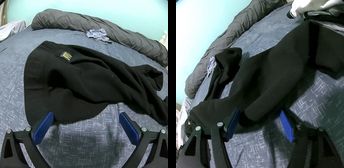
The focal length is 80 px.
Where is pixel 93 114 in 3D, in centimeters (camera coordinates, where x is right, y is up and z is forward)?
(2.1, -6.5, 16.3)

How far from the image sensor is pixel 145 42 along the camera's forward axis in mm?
615

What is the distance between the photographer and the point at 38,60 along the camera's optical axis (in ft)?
0.455

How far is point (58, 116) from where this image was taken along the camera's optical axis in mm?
134

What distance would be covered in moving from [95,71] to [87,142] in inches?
5.76

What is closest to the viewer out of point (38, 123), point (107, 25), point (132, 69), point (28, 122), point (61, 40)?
point (38, 123)

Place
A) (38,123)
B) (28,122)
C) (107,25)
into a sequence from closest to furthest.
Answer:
(38,123), (28,122), (107,25)

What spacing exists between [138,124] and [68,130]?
0.190 metres

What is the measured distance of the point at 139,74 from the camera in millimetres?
187

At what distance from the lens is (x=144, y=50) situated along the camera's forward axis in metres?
0.637

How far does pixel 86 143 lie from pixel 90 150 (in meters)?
0.018

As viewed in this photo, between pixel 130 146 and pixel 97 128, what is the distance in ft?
0.343

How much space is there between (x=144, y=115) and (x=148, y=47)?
85.1 cm

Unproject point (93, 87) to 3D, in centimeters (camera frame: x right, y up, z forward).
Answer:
(1.9, -0.8, 16.6)

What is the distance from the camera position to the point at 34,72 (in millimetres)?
137

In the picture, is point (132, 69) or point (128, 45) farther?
point (128, 45)

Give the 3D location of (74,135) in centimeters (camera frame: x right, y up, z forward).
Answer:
(-1.9, -9.9, 13.2)

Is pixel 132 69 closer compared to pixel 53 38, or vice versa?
pixel 132 69

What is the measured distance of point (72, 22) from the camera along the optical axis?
571 mm

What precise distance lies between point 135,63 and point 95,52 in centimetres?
40.6

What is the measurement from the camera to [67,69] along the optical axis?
5.66 inches

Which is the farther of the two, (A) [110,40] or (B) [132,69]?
(A) [110,40]

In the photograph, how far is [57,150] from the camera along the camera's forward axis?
10.4 centimetres
